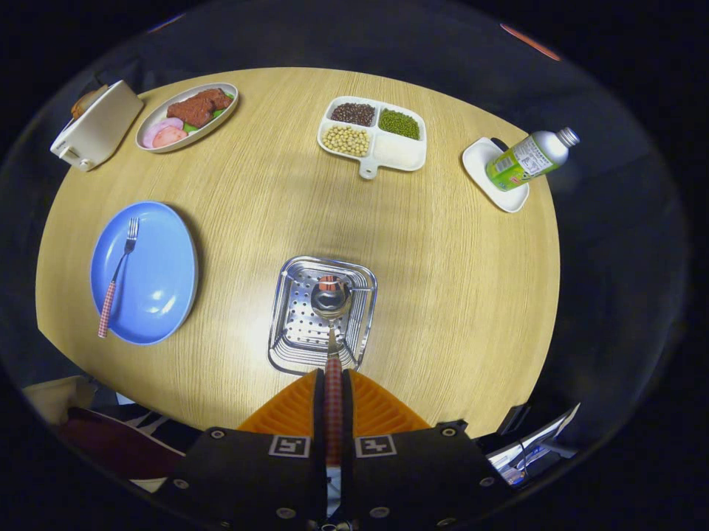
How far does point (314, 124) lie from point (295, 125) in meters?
0.028

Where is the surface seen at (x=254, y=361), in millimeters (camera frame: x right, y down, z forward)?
(-115, 128, 244)

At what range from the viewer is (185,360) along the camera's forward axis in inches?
8.97

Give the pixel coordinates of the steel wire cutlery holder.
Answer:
(291, 324)

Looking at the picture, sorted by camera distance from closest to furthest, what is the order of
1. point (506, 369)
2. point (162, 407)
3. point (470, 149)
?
point (162, 407), point (506, 369), point (470, 149)

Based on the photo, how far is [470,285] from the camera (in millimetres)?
297

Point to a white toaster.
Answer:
(95, 129)

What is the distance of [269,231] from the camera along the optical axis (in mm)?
270

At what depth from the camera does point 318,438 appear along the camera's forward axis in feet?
0.219

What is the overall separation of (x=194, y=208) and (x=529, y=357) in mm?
571

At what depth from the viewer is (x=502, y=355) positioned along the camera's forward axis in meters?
0.292

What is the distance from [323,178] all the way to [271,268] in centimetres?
14.7

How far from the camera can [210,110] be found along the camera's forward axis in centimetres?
25.5

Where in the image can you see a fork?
(108, 304)

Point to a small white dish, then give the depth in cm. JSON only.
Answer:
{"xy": [478, 163], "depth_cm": 32.3}

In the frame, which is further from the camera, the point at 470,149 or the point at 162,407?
the point at 470,149

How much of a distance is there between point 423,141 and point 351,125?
10.6cm

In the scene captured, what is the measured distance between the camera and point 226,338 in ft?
0.796

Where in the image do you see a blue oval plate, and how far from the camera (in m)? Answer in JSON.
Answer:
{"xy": [158, 284], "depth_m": 0.231}

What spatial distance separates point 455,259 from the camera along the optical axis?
0.978 ft

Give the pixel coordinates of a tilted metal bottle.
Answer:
[531,158]

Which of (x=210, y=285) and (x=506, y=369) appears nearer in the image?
(x=210, y=285)

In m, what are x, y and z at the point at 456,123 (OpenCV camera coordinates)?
(0.195, -0.303, 0.346)
